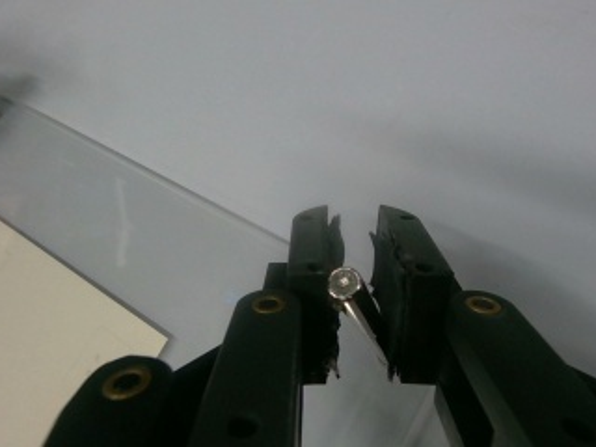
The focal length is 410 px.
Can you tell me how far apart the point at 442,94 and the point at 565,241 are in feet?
0.25

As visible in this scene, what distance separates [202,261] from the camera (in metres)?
0.17

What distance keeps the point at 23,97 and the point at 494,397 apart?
0.34 metres

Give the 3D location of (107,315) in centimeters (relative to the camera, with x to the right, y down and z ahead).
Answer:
(-8.1, 3.9, 17.5)

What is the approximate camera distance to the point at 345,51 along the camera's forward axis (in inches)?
7.67

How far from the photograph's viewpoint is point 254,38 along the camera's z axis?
225 millimetres

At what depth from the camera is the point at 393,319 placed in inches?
3.12

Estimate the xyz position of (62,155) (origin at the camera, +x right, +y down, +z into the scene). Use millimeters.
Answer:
(-137, -40, 240)

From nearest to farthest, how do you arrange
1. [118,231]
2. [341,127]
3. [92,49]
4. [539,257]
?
[539,257] → [341,127] → [118,231] → [92,49]

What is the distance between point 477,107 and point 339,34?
0.08 m

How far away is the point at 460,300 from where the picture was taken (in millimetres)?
72

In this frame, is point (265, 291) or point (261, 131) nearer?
point (265, 291)

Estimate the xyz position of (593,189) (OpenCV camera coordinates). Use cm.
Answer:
(9.5, -1.1, 12.6)

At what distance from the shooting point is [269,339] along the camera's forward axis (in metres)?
0.06

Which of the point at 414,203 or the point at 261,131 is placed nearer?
the point at 414,203

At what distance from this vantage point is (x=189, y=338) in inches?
6.14

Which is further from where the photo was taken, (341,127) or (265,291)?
(341,127)

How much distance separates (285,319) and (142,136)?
0.603 ft

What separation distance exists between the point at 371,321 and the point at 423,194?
7.7 centimetres

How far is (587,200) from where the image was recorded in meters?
0.12

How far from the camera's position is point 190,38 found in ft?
0.81

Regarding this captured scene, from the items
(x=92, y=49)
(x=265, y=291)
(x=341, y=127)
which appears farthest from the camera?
(x=92, y=49)

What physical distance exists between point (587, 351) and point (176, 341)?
136 millimetres
